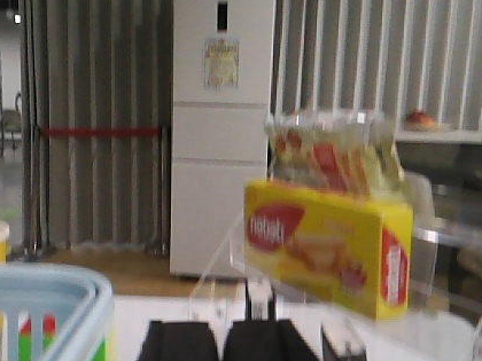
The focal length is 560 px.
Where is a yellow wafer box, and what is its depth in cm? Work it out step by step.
Pixel: (337, 246)
Edge pixels: (318, 297), (335, 194)
Span in pixels = √((335 − 318)² + (297 − 194)²) = 104 px
True span ≈ 9.7 cm
Depth = focal length × true span / span in pixels = 560 × 9.7 / 104 = 52.2 cm
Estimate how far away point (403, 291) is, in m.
0.471
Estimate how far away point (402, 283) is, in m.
0.469
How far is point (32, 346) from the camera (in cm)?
43.7
